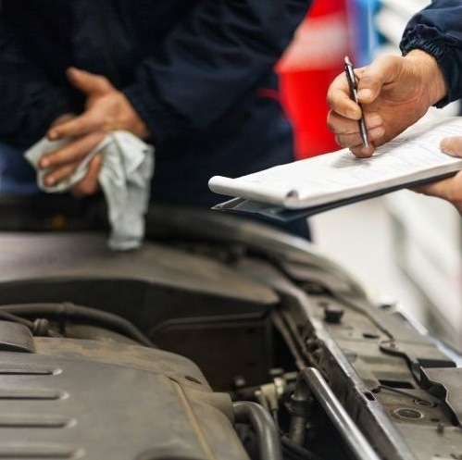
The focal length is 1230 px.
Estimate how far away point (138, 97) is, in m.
2.18
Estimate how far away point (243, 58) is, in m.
2.21
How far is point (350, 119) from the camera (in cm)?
173.1
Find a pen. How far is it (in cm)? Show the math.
Location: (355, 97)
Edges: (346, 55), (366, 146)
Size in the image = √((366 - 346)² + (146 - 55)²) = 93 px
Real size ≈ 13.0 cm
Distance from the camera = focal length · real size / size in the image = 1230 · 13.0 / 93 = 171.9 cm
